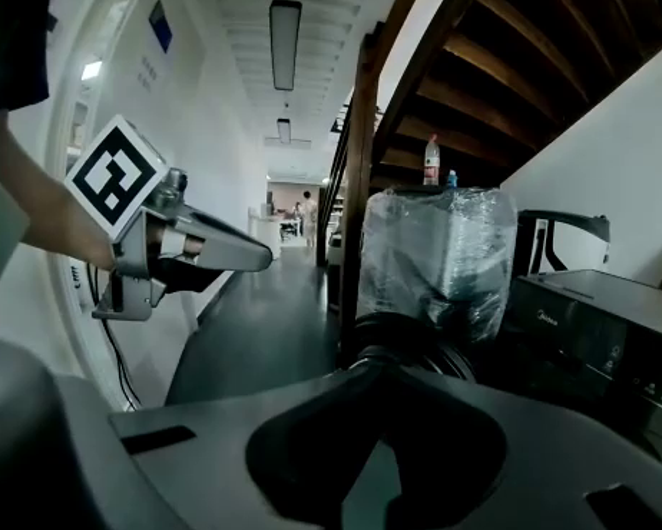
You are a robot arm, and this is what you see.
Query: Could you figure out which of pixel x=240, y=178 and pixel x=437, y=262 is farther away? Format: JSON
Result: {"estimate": "pixel x=240, y=178"}
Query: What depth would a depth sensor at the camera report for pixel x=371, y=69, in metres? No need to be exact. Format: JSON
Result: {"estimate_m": 1.2}
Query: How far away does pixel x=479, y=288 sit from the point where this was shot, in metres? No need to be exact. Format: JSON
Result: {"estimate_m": 0.7}
